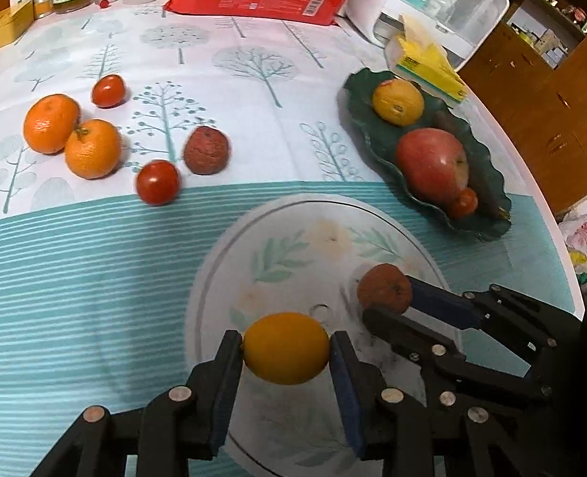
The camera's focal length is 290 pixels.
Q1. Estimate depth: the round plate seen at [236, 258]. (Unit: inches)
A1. 6.7 inches or so.

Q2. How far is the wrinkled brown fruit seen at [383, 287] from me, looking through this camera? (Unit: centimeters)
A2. Estimated at 15.5 centimeters.

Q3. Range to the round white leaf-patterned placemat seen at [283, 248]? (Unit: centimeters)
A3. It's 18.4 centimeters away.

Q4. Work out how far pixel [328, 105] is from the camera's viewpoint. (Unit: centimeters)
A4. 28.2 centimeters or so.

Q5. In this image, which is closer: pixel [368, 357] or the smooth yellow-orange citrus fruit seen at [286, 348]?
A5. The closer one is the smooth yellow-orange citrus fruit seen at [286, 348].

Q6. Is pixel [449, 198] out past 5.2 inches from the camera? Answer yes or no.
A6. yes

